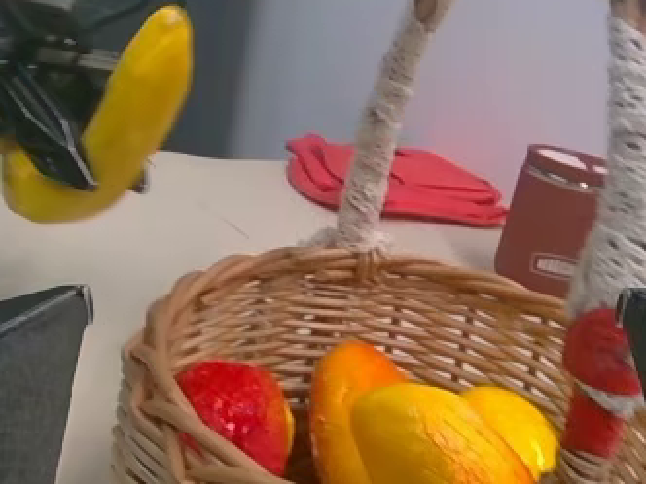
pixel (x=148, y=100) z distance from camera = 0.29 m
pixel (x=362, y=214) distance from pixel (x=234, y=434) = 0.13 m
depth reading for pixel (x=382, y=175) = 0.32 m
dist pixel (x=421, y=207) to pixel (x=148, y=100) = 0.50 m
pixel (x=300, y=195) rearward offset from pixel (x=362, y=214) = 0.41 m
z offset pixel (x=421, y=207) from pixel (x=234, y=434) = 0.54 m
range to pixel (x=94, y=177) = 0.32 m
